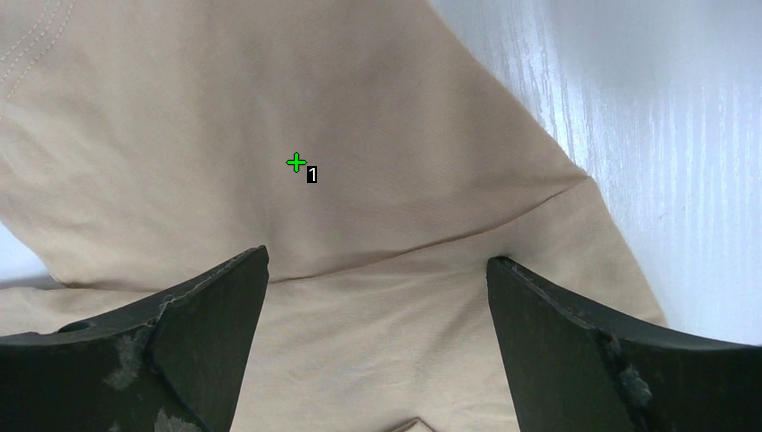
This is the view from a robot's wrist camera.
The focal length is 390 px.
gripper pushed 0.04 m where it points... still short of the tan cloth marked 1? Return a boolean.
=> false
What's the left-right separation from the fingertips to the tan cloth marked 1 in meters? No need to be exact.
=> left by 0.03
